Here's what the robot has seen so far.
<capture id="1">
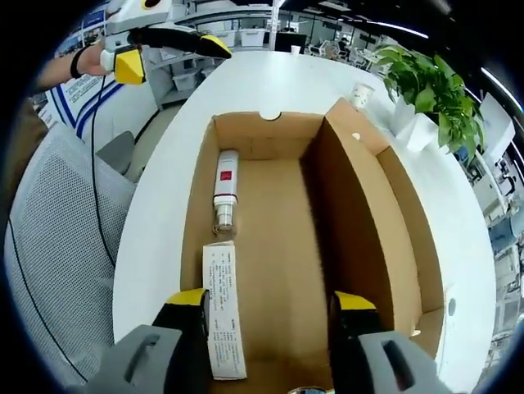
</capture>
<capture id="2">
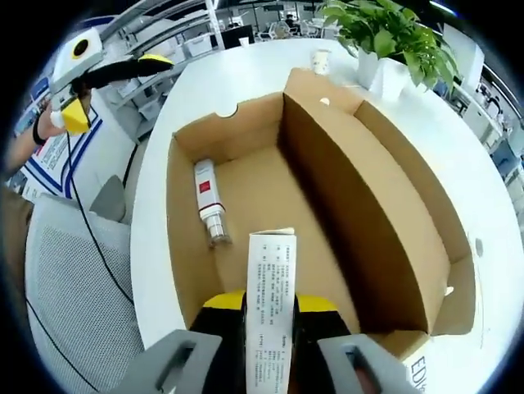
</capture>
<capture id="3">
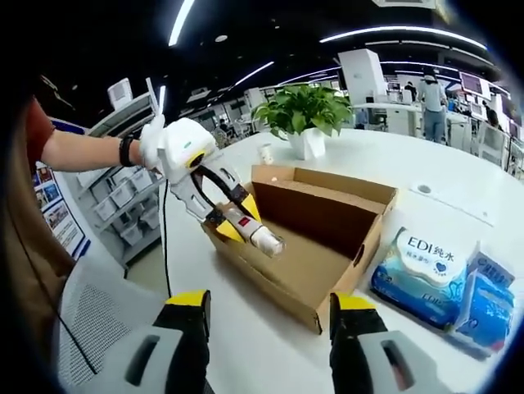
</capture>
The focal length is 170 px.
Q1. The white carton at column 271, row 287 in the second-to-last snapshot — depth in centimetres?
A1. Around 9.0 centimetres.

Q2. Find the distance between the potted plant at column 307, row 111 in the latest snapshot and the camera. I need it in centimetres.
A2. Around 52.4 centimetres.

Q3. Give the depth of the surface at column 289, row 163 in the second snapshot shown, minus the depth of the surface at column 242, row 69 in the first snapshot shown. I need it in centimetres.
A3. -30.0 centimetres.

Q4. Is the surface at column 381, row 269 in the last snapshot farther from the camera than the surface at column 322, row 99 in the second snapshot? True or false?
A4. False.

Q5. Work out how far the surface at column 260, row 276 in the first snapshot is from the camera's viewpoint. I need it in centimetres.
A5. Around 18.4 centimetres.

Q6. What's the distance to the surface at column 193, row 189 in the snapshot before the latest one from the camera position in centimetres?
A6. Around 20.1 centimetres.

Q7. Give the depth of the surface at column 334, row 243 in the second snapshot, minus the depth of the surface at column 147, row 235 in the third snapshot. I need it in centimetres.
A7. -172.5 centimetres.

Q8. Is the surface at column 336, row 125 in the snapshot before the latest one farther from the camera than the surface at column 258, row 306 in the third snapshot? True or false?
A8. False.

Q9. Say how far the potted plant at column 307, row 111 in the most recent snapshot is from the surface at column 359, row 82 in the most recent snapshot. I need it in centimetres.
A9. Around 497.9 centimetres.

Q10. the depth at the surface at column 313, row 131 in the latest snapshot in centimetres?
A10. Around 58.4 centimetres.

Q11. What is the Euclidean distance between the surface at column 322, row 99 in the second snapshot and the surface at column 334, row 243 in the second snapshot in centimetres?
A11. Around 20.4 centimetres.

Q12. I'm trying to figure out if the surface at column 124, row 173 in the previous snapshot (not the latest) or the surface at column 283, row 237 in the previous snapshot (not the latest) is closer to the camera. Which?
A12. The surface at column 283, row 237 in the previous snapshot (not the latest).

